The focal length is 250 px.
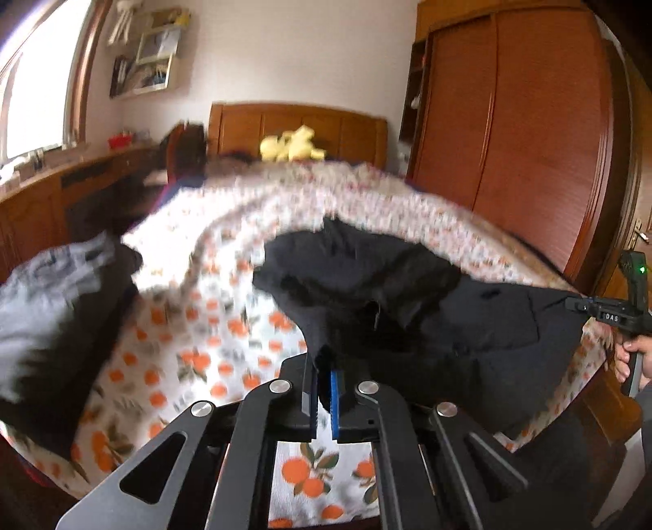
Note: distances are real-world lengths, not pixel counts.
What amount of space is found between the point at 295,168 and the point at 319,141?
46.6cm

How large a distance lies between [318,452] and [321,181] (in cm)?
146.0

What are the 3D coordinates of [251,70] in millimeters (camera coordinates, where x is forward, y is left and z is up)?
(1470, 589, 1647)

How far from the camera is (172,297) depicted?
37.5 cm

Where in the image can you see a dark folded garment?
[53, 310]

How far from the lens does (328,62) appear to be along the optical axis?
1.552 metres

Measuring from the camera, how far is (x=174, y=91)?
1.376 metres

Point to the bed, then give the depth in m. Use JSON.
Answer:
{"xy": [196, 326], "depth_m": 0.337}

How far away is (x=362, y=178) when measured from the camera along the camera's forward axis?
1619mm

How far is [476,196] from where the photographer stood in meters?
1.159

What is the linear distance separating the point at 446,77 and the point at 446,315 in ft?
5.874

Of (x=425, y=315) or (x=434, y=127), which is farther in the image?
(x=434, y=127)

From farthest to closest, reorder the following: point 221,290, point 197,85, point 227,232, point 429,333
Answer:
1. point 197,85
2. point 227,232
3. point 221,290
4. point 429,333

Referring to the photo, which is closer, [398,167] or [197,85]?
[197,85]

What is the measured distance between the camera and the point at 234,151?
161.8cm

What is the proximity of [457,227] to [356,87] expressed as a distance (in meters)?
1.681

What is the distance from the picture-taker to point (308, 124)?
68.69 inches

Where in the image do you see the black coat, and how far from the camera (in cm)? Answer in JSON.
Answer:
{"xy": [428, 310], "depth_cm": 37.2}

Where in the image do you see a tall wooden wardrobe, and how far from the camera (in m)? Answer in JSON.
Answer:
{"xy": [514, 135], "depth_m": 0.815}

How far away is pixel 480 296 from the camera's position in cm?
37.6

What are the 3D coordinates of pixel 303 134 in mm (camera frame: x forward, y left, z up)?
(1656, 152, 1038)
